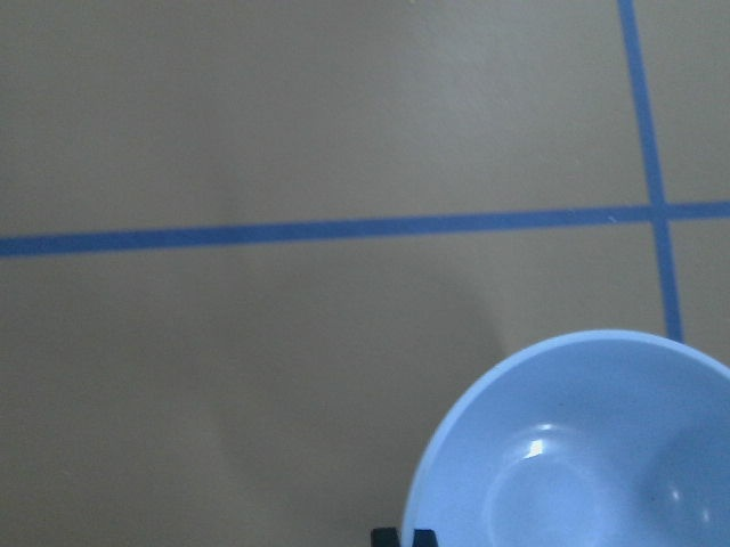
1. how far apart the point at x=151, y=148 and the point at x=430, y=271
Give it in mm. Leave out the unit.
154
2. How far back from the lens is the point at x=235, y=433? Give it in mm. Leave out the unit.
251
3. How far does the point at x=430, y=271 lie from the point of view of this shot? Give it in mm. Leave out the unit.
276
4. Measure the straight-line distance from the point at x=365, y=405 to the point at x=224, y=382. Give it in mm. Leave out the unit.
69
